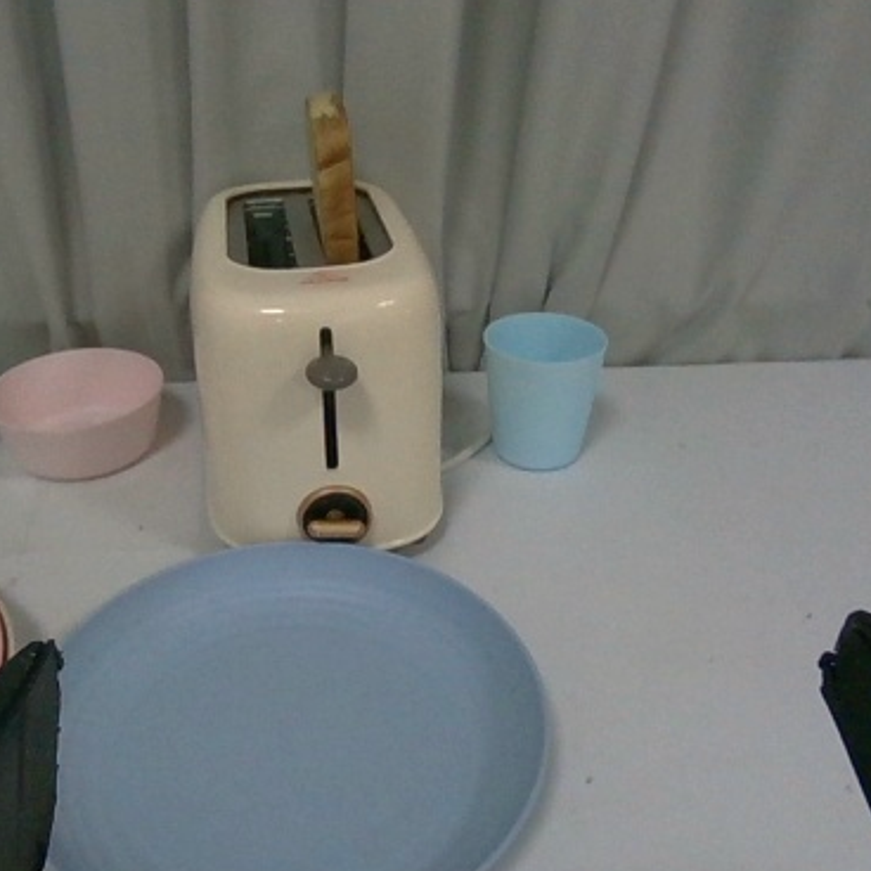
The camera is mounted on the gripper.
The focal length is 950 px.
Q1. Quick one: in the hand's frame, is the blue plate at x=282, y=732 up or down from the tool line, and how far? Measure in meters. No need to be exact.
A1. 0.26 metres down.

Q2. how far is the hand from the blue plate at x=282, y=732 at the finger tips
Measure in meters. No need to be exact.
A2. About 0.35 metres.

